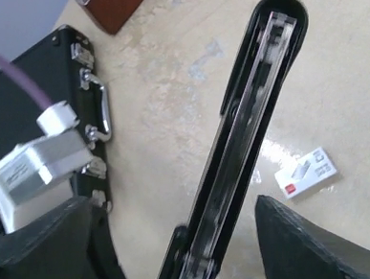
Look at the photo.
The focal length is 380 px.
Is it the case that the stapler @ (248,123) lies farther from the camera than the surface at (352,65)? No
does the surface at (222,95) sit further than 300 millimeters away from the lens Yes
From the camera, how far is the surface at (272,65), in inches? About 7.1 inches
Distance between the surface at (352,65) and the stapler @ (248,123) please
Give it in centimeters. About 25.8 centimeters
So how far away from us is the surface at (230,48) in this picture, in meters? About 0.477 meters
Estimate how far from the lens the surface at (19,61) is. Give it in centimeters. About 60.4 centimeters
